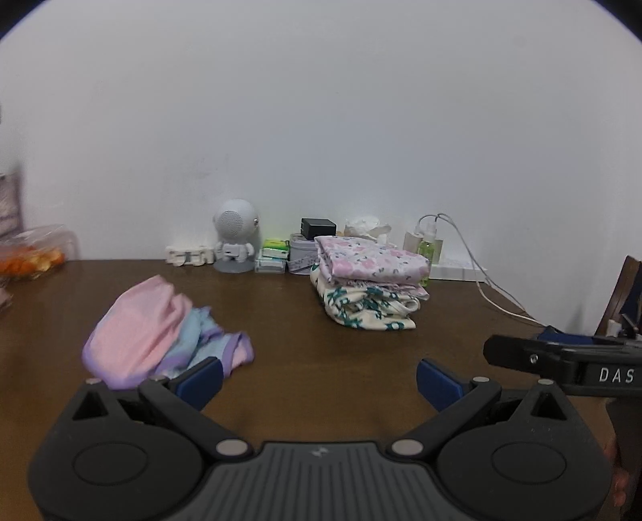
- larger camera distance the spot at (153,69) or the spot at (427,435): the spot at (153,69)
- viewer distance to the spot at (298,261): 54.4 centimetres
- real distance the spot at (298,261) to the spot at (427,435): 49.3 centimetres
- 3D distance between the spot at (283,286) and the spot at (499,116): 62.8 centimetres
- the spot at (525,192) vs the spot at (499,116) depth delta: 8.2 centimetres
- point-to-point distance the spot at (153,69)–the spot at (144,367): 57.5 centimetres
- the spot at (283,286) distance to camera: 50.0 centimetres
